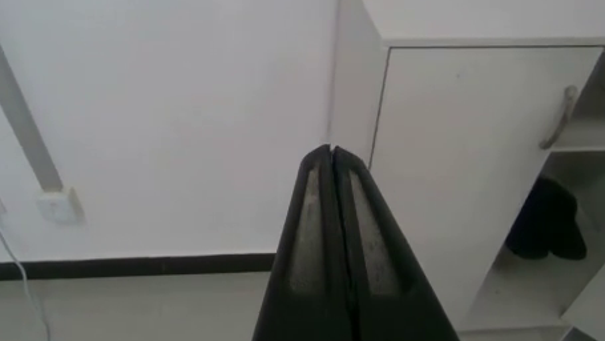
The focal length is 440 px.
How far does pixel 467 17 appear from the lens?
1.441 feet

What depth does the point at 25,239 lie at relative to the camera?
93.0 centimetres

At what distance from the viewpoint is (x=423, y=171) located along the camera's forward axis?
0.520 m

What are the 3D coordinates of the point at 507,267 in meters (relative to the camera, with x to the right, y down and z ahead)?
(0.448, 0.212, 0.948)

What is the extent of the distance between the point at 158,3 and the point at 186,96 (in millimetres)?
157

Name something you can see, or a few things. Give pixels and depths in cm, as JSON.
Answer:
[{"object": "shelf", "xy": [603, 135], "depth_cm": 63.4}, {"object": "thin handle", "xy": [564, 115], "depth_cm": 48.0}]

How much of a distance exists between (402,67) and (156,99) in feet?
1.521

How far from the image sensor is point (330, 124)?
2.572 feet

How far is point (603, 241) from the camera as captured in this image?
0.757 meters

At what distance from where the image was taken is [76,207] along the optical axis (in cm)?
86.9

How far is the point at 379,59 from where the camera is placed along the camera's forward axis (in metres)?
0.422

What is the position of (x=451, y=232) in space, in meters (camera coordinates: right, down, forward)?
(0.210, 0.088, 0.613)

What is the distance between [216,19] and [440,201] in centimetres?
41.7

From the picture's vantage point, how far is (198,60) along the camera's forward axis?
691 mm

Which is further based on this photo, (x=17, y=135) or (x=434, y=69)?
(x=17, y=135)

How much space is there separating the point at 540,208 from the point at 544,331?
1.087 ft

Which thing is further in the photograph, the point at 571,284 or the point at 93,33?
the point at 571,284

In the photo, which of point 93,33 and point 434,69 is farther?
point 93,33
